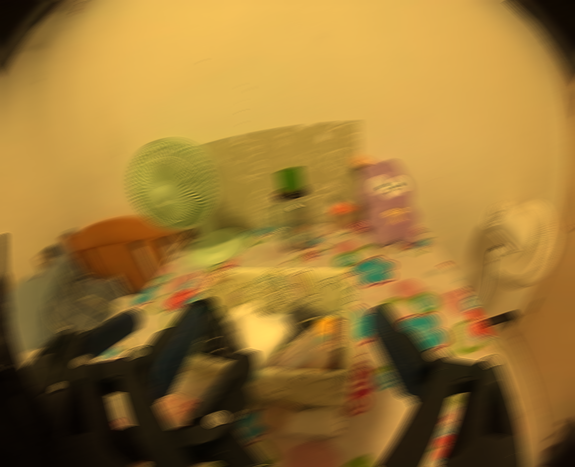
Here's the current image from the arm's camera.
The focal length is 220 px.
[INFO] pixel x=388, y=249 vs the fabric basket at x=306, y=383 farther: Pixel x=388, y=249.
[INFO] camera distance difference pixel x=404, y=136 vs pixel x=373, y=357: 22.5 cm.
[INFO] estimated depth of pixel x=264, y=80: 45.3 cm.
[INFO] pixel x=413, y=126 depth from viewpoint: 46.0 cm.
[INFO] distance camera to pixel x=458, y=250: 61.6 cm.
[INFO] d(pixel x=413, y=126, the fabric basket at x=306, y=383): 62.3 cm.
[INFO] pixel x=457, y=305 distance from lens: 28.7 cm.
